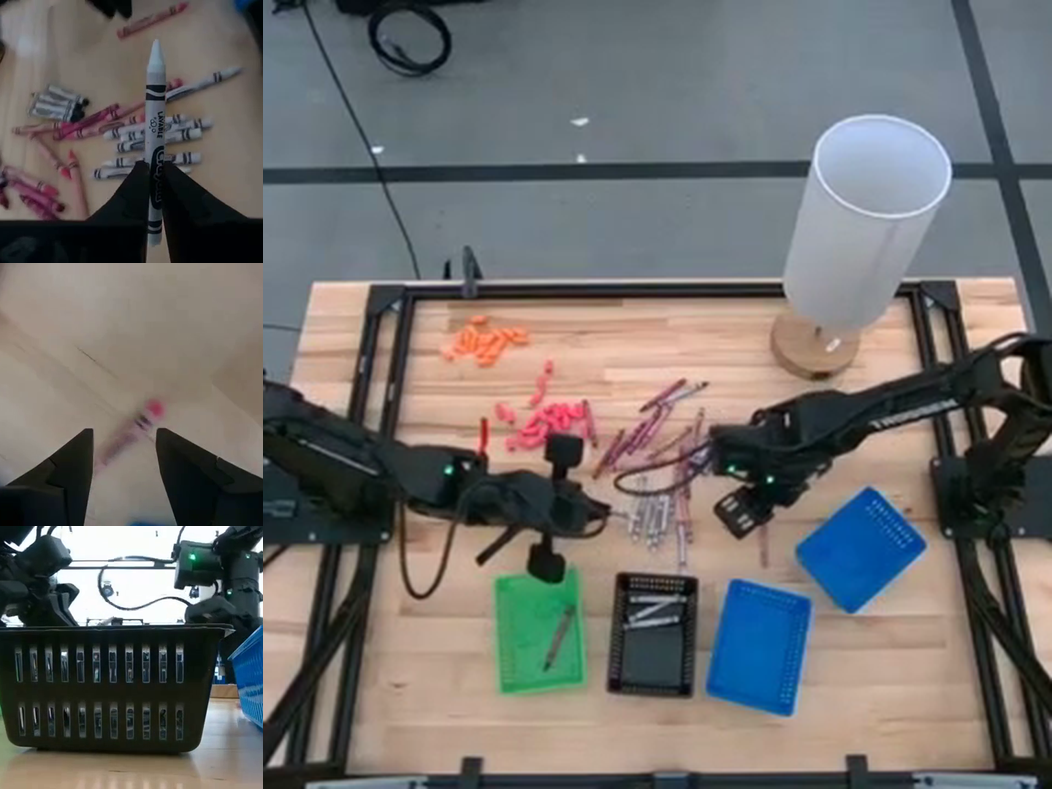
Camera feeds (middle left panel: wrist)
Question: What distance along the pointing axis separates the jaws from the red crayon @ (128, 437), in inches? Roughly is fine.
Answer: Approximately 1 inch.

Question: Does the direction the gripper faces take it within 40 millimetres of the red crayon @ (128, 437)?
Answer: Yep.

